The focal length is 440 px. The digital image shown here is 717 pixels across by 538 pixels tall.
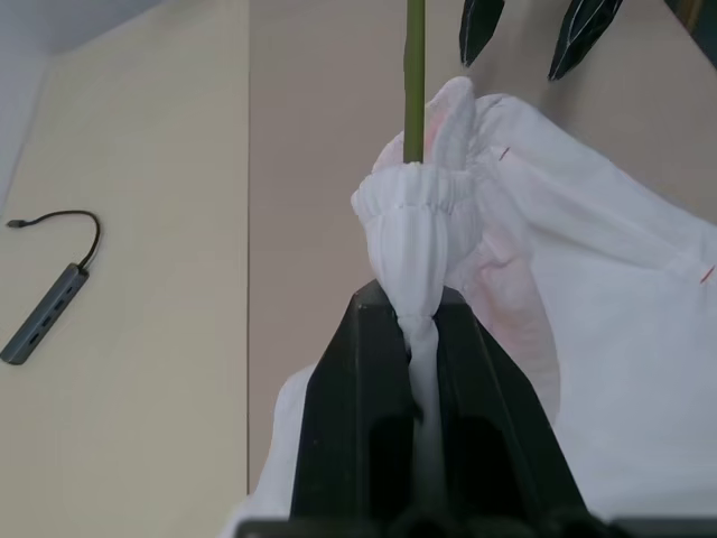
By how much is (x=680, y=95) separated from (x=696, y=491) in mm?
250

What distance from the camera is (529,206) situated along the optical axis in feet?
0.873

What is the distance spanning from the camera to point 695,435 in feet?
0.734

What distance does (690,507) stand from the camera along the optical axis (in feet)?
0.704

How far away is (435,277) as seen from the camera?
3.00 inches

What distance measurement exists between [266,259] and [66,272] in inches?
9.35

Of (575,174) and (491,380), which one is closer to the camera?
(491,380)

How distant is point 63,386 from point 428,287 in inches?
17.73

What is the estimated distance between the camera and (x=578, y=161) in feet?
0.834

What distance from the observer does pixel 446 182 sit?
0.082m

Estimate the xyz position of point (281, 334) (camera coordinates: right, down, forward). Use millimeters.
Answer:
(-57, 50, 331)

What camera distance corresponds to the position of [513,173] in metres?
0.268

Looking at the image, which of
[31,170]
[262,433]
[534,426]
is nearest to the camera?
[534,426]

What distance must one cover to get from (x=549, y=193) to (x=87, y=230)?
472 mm

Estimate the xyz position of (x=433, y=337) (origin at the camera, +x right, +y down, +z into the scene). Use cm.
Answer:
(1.2, 1.1, 7.1)

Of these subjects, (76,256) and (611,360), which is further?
(76,256)

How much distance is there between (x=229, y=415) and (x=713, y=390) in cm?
29.6

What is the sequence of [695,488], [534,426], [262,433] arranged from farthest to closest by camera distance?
[262,433], [695,488], [534,426]

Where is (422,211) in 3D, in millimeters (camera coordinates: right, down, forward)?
(11, -10, 79)

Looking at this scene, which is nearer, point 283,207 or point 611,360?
point 611,360

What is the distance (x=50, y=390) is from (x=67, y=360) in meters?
0.030

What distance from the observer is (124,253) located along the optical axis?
0.448m

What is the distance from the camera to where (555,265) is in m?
0.274
